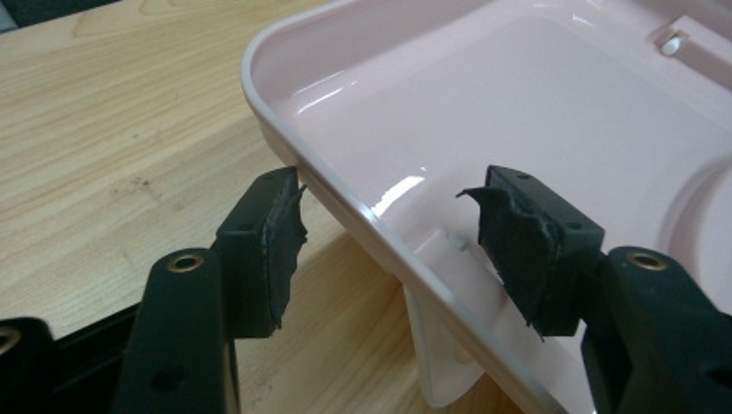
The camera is 7.2 in above the table.
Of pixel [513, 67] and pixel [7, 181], pixel [513, 67] is higher.
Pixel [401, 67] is 2.6 in above the table.
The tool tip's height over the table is 3.7 in.
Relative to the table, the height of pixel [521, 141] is 2.5 in.
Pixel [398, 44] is 2.8 in above the table.
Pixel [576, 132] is 2.6 in above the table.
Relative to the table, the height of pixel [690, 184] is 2.8 in.
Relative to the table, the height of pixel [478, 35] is 2.8 in.
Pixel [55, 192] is 0.0 in above the table.
